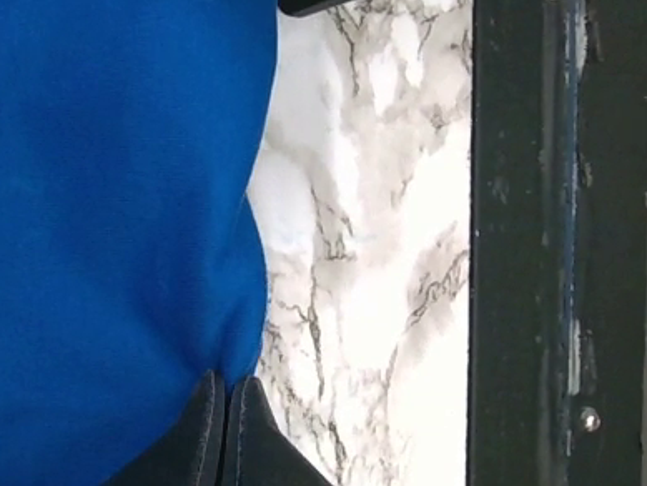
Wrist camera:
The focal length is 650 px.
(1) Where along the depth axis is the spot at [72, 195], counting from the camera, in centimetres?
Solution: ~16.5 cm
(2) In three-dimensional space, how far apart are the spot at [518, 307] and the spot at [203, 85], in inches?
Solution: ~7.5 in
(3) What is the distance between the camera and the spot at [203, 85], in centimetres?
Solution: ~16.6 cm
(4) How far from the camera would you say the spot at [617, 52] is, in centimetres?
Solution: ~34.2 cm
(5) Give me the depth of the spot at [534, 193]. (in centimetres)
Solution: ~30.9 cm
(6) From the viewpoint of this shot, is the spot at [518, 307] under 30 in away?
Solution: Yep
